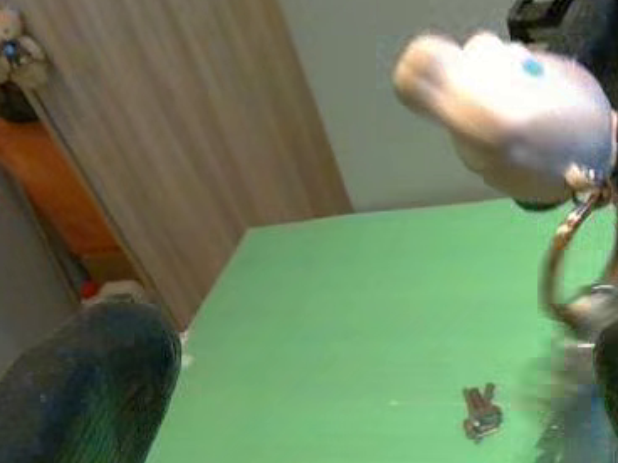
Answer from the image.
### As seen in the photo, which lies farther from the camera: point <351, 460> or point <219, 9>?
point <219, 9>

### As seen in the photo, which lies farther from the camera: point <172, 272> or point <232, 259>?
point <172, 272>

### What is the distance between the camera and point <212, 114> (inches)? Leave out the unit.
38.6

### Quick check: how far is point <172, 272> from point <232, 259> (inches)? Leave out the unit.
13.2

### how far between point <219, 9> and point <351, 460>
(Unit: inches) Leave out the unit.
24.1

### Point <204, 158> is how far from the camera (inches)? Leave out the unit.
40.2

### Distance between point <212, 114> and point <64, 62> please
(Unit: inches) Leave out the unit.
8.8

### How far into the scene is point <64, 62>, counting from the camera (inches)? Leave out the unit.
39.1

